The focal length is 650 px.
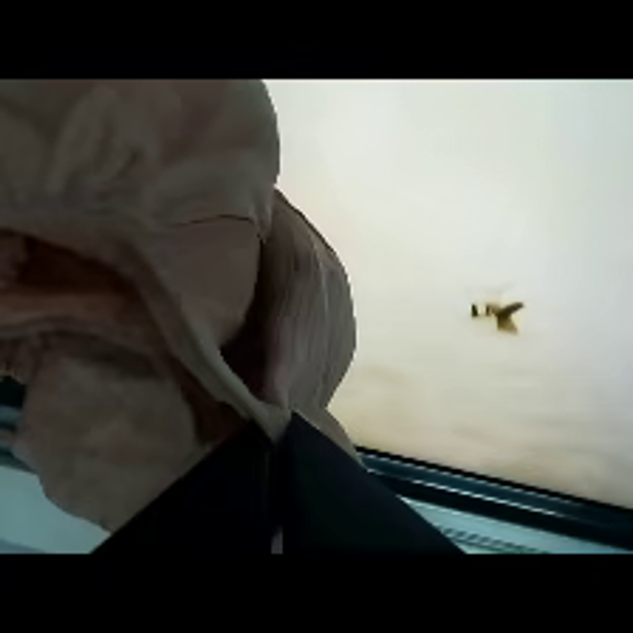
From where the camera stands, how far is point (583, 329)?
0.41m

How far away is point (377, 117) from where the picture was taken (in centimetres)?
41.3

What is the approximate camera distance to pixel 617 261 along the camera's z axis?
401mm

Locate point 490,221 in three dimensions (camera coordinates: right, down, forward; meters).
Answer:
(0.137, -0.082, 0.412)

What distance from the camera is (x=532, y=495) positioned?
43.9 centimetres

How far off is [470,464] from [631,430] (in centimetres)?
10.2

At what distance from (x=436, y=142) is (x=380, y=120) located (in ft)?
0.13

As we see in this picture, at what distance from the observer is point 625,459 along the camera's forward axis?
423 mm

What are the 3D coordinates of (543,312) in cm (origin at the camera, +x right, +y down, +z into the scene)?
(17.2, -2.5, 41.5)

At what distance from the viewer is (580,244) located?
404 millimetres

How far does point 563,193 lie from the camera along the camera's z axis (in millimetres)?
401

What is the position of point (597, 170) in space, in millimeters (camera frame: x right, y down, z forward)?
(196, -109, 395)

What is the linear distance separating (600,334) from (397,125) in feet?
0.61

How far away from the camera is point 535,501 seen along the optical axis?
1.442 ft

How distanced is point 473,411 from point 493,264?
9.8 cm

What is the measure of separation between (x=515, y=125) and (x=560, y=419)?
190 millimetres

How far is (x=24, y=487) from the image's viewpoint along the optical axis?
49.9 centimetres

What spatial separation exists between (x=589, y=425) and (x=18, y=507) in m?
0.42
